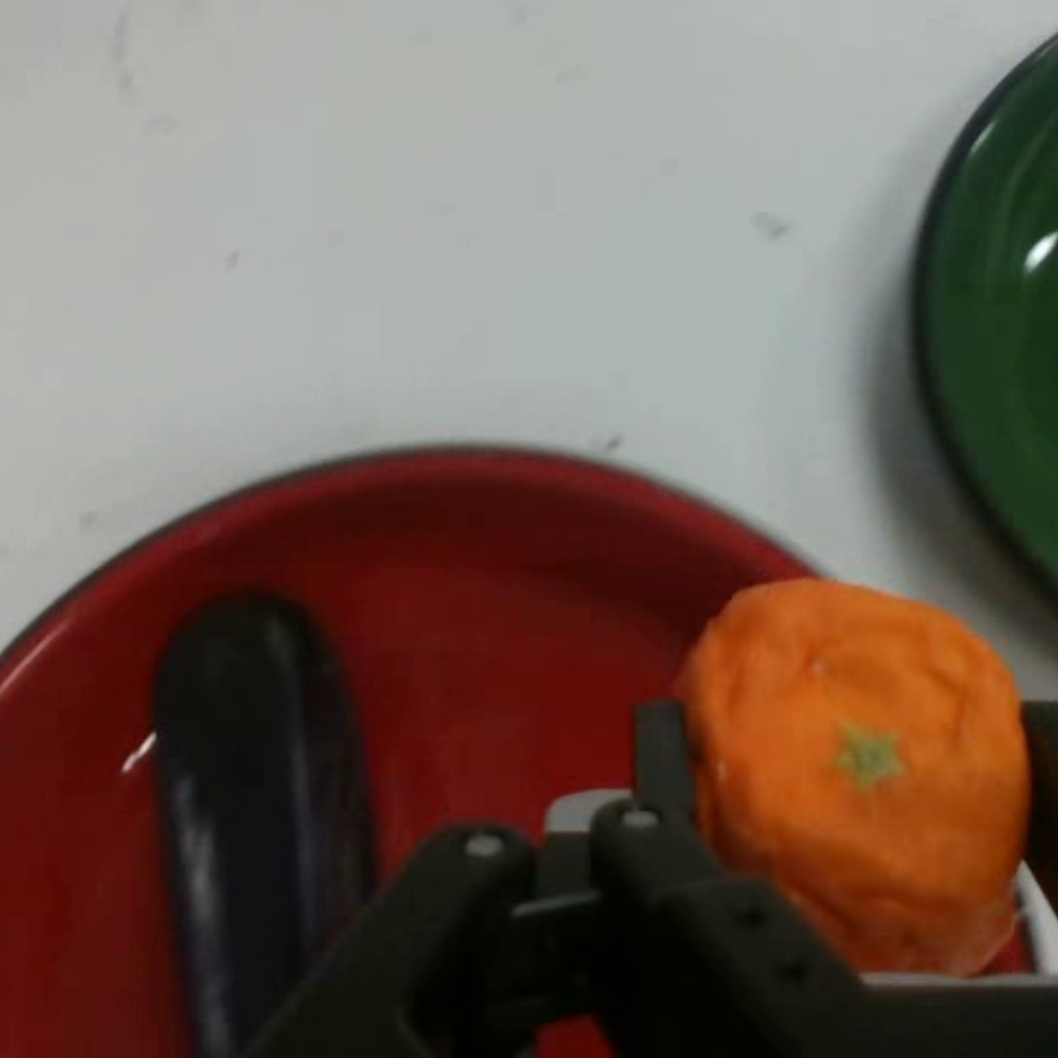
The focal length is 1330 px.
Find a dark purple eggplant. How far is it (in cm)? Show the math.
Position in the image: (263, 816)
Endpoints: (164, 835), (371, 808)
Apparent size = √((371 - 164)² + (835 - 808)²) = 209 px
Physical size ≈ 4.2 cm
Depth = focal length · physical size / apparent size = 1330 · 4.2 / 209 = 26.7 cm
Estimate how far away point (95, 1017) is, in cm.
29.8
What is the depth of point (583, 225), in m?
0.377
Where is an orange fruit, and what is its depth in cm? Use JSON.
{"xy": [858, 761], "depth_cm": 15.7}
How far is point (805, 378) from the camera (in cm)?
34.8
